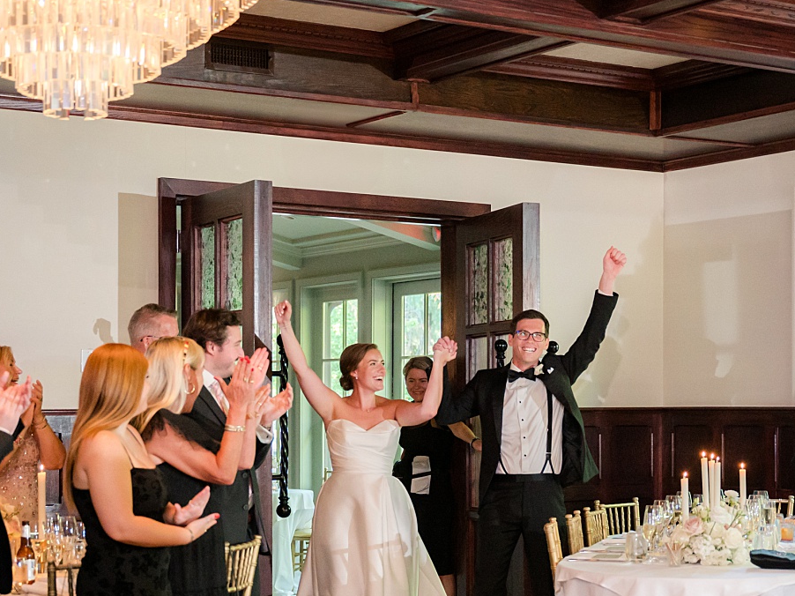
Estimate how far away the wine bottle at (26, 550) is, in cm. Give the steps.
Endpoints: (26, 521), (21, 585)
True size ≈ 23.9 cm
Size in pixels = √((26 − 21)² + (585 − 521)²) = 64 px
Focal length ≈ 1310 px
Distance from the camera = focal length × true size / size in pixels = 1310 × 23.9 / 64 = 489.2 cm
